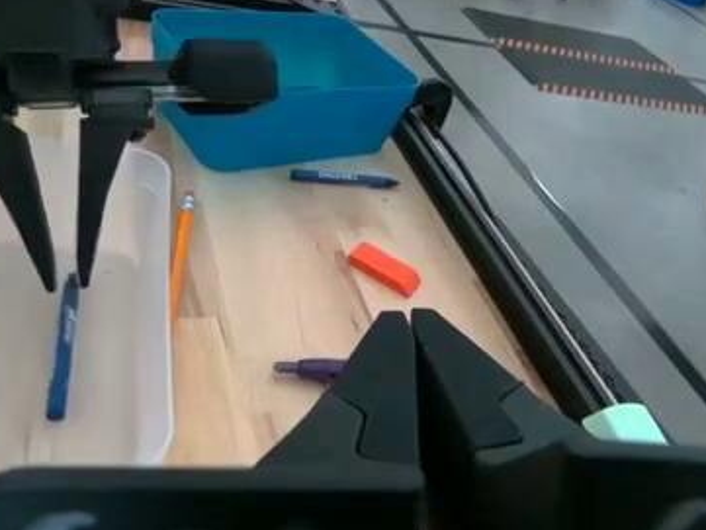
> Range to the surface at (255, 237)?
40.8 cm
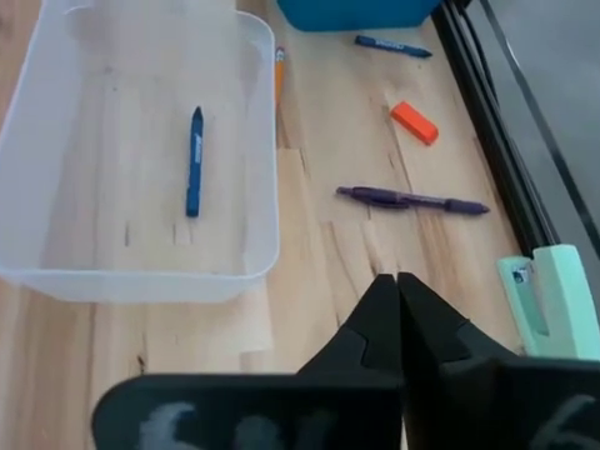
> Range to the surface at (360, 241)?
30.0 cm
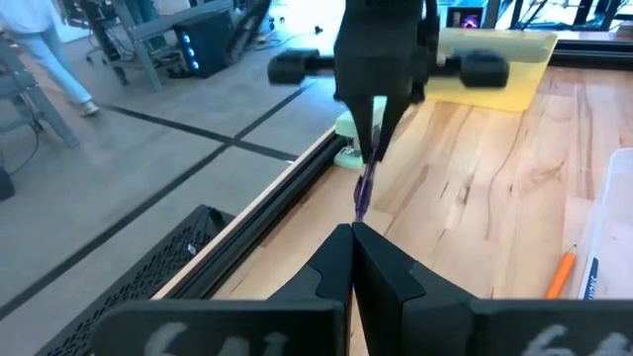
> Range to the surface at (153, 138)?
225.1 cm
